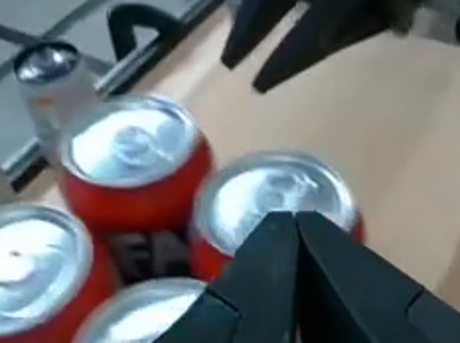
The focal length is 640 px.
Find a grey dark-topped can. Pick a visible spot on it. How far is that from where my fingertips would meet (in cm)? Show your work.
Where the fingertips would meet: pixel (298, 243), depth ≈ 11.0 cm
Grey dark-topped can: pixel (48, 66), depth ≈ 50.3 cm
Ahead = object depth - fingertip depth = 50.3 - 11.0 = 39.3 cm
Right of the fingertips ≈ -16.0 cm
Down from the fingertips ≈ -7.1 cm
Straight-line distance = sqrt(ahead^2 + right^2 + down^2) = sqrt(39.3^2 + (-16.0)^2 + (-7.1)^2) = 43.0 cm
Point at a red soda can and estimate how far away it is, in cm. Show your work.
Pixel: (277, 182)
Edges: (192, 228), (346, 186)
Span in pixels = sqrt((346 - 192)^2 + (228 - 186)^2) = 160 px
Actual span ≈ 5.7 cm
Distance = focal length * actual span / span in pixels = 640 * 5.7 / 160 = 22.8 cm
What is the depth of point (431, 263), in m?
0.343
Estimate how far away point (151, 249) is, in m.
0.250
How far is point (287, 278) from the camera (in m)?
0.078
